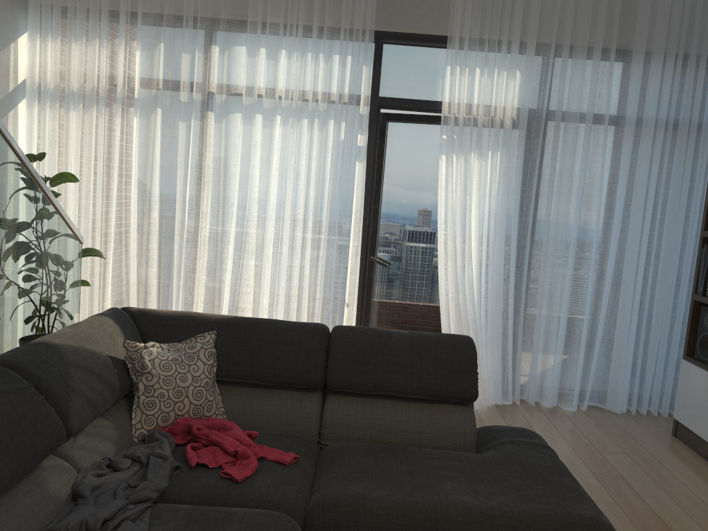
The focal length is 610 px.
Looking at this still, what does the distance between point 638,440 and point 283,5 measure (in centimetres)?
357

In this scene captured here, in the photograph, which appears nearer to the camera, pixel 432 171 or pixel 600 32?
pixel 600 32

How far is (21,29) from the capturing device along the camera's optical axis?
4121mm

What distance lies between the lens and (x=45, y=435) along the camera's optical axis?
68.3 inches

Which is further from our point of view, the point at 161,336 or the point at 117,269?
the point at 117,269

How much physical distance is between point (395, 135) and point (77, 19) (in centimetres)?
228

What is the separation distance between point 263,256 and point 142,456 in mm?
2251

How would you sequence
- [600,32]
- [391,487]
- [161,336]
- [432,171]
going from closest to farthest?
[391,487] → [161,336] → [600,32] → [432,171]

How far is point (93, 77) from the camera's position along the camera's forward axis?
161 inches

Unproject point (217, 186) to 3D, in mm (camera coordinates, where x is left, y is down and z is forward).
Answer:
(919, -533, 4127)

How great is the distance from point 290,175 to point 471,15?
1.61 m

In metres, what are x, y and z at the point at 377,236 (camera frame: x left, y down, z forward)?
(-0.17, -0.22, 4.60)

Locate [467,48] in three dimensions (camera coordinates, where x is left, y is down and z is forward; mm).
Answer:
(-734, -1407, 3980)

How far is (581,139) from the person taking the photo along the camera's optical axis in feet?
13.3

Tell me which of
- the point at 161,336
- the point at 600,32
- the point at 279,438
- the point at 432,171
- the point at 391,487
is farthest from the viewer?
the point at 432,171

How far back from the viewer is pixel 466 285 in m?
4.05

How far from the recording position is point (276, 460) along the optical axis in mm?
2118

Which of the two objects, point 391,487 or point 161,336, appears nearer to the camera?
point 391,487

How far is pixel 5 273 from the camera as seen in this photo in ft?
7.18

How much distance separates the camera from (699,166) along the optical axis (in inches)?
160

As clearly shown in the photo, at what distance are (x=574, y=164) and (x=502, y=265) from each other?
0.83m

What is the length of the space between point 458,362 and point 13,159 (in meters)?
1.88

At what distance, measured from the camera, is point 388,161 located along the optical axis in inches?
180
